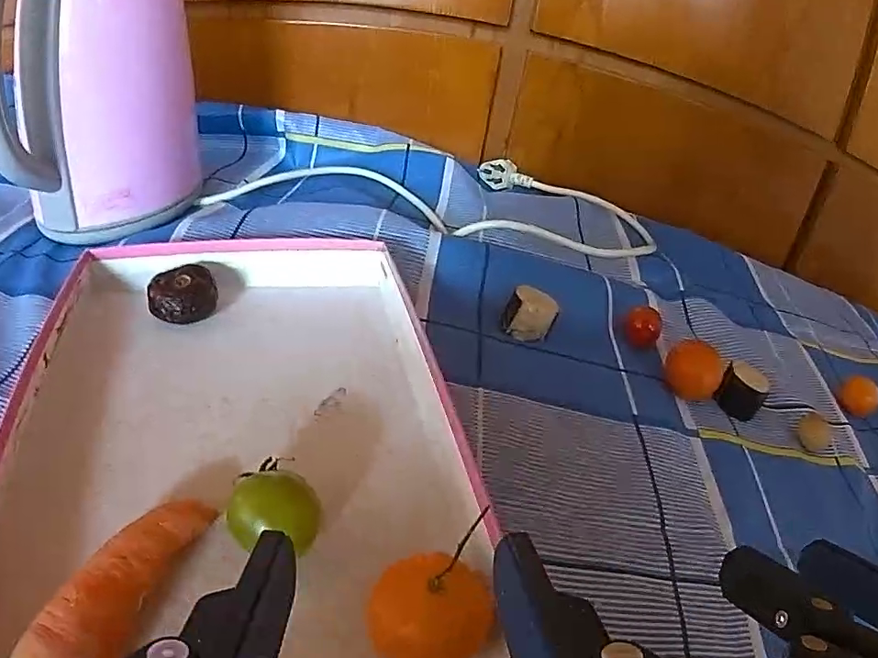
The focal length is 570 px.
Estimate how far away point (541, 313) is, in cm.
32.8
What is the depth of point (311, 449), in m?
0.24
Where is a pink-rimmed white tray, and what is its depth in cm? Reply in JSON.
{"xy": [312, 368], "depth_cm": 28.1}
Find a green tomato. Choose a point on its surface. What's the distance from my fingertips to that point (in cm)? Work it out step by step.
Where the fingertips would meet: at (390, 543), depth ≈ 13.1 cm
Green tomato: at (276, 501), depth ≈ 18.6 cm
Forward = object depth − fingertip depth = 18.6 − 13.1 = 5.5 cm
Right of the fingertips ≈ -3.9 cm
Down from the fingertips ≈ 0.1 cm
Straight-line distance = √(forward² + right² + down²) = √(5.5² + (-3.9)² + 0.1²) = 6.7 cm
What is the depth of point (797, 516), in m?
0.26
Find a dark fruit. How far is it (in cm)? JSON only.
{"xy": [179, 294], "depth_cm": 28.2}
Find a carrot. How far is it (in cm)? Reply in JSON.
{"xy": [83, 630], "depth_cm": 14.0}
